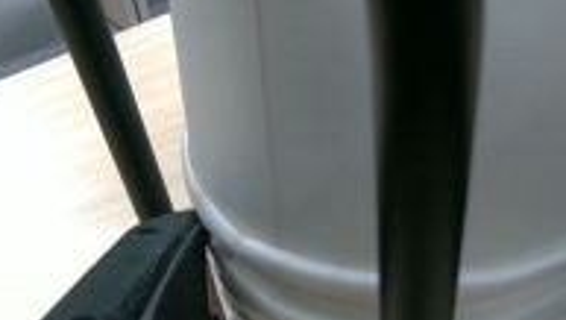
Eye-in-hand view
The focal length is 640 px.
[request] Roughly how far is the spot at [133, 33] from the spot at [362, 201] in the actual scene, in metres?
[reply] It comes to 0.245 metres.
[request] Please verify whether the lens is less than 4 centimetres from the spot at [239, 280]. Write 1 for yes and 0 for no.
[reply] 0
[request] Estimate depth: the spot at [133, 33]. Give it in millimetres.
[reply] About 288 millimetres.
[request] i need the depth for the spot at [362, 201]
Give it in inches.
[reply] Approximately 2.4 inches.
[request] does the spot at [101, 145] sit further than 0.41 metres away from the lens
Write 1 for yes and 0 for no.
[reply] 0
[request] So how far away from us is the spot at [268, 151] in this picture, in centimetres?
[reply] Maybe 6.4 centimetres.
